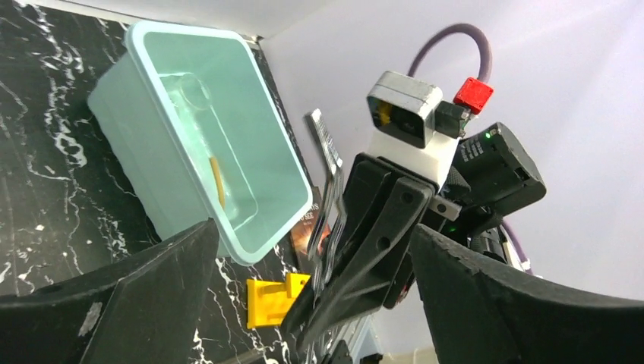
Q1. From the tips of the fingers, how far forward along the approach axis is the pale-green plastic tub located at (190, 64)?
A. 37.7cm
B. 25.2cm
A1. A

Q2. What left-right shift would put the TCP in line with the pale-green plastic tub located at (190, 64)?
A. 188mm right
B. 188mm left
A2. B

